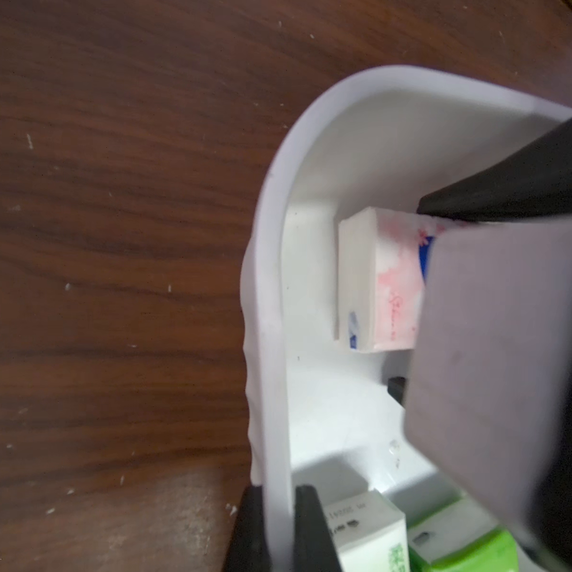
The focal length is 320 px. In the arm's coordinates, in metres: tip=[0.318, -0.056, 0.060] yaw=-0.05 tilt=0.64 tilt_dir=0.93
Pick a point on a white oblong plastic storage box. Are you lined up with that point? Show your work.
White oblong plastic storage box: pixel (321, 425)
Going straight down, the gripper lands at: (252, 444)
Offset right in the picture ≈ 0.029 m
Offset up in the picture ≈ 0.006 m
Picture right, in the arm's axes = (cos(yaw), sin(yaw)) = (cos(-0.05), sin(-0.05)) = (0.999, -0.050)
Picture up, in the arm's axes = (-sin(yaw), cos(yaw)) = (0.050, 0.999)
Move = offset right × picture right + offset up × picture up = 0.029 × (0.999, -0.050) + 0.006 × (0.050, 0.999) = (0.029, 0.005) m
New position = tip + move = (0.318, -0.056) + (0.029, 0.005) = (0.347, -0.051) m
Length of the move = √(0.029² + 0.005²) = 0.029 m
Lined up (within 0.02 m)? 0.029 ≥ 0.02, so no
